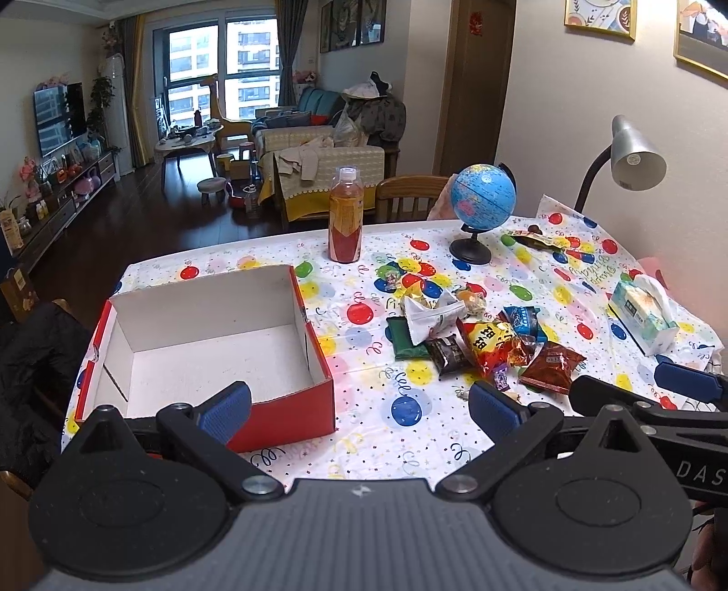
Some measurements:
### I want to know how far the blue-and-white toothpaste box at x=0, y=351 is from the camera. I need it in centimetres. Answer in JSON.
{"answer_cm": null}

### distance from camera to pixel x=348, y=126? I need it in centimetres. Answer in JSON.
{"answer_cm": 209.3}

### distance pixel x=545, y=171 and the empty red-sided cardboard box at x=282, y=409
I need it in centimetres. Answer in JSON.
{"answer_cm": 122.4}

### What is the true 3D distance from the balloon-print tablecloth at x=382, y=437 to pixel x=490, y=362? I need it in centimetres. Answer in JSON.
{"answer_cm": 17.4}

